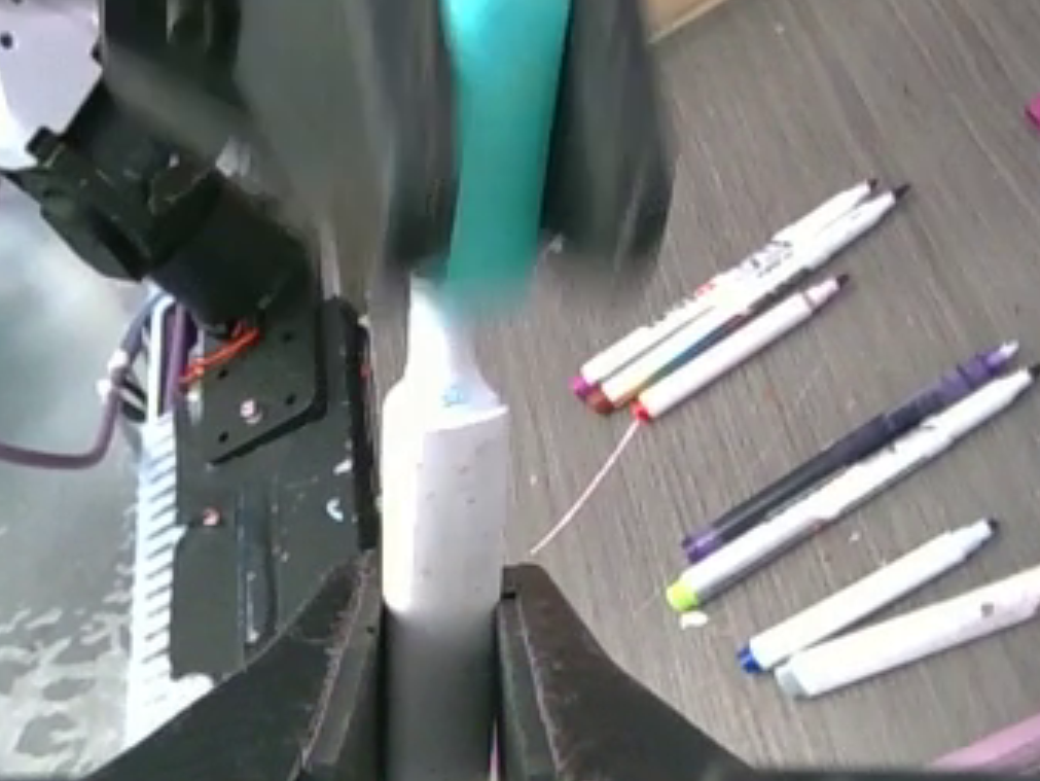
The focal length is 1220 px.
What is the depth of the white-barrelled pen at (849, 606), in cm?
35.3
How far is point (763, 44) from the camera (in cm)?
50.3
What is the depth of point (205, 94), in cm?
14.5
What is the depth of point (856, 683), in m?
0.351
